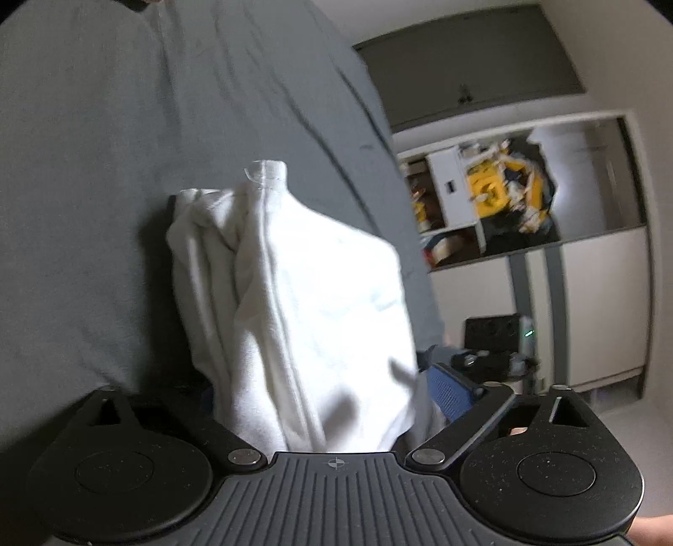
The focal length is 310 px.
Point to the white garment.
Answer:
(303, 319)

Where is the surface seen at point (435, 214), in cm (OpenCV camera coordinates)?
(69.5, -55.6, 204.5)

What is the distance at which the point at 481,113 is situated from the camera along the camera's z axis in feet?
6.483

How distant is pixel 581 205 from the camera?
1.852 meters

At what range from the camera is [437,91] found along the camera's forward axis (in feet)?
6.657

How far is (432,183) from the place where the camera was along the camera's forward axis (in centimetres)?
199.0

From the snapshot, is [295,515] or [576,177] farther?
[576,177]

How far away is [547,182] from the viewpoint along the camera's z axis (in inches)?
71.08

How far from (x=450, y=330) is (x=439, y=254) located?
1.782 feet

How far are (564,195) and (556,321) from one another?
100.2 centimetres

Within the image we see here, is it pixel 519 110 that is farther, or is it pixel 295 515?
pixel 519 110

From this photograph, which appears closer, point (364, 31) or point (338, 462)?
point (338, 462)

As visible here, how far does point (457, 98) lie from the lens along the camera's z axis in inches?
78.72

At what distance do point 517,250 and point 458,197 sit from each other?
526 millimetres

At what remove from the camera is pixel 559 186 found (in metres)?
1.886

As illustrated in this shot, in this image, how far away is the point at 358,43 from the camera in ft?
6.774

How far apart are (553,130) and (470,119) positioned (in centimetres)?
67.9

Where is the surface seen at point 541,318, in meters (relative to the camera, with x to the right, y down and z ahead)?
(1.419, 0.165, 1.821)
